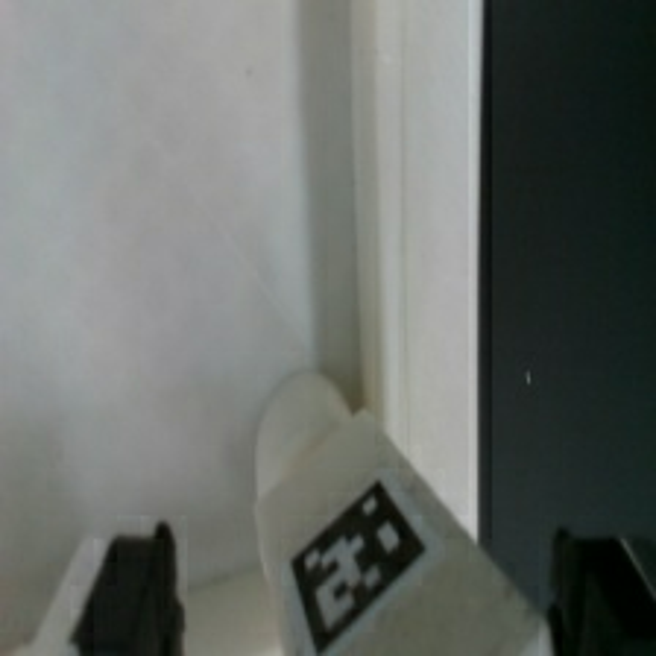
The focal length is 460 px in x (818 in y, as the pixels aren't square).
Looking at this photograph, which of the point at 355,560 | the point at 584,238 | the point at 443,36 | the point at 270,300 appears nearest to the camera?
the point at 355,560

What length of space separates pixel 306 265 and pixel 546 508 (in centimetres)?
10.7

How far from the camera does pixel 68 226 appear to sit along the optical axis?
0.410 feet

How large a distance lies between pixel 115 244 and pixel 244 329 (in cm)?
3.7

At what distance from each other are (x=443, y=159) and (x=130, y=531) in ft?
0.36

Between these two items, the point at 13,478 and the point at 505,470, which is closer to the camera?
the point at 13,478

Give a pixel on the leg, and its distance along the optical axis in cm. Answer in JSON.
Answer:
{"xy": [352, 528], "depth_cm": 9.3}

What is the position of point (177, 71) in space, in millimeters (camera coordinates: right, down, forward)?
(-42, -38, 125)

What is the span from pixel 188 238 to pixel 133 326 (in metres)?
0.02

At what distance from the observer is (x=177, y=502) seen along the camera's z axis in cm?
14.2

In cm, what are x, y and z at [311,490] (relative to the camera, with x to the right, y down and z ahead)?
(-0.5, 2.1, 10.4)

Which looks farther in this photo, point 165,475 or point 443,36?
point 165,475

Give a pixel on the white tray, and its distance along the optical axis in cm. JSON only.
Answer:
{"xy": [147, 265], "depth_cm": 13.1}

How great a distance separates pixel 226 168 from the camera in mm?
131

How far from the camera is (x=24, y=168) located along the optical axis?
12.1cm

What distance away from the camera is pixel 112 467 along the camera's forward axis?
137 mm

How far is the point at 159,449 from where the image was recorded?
139mm

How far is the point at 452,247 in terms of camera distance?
0.12 meters

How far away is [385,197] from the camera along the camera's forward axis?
0.12m
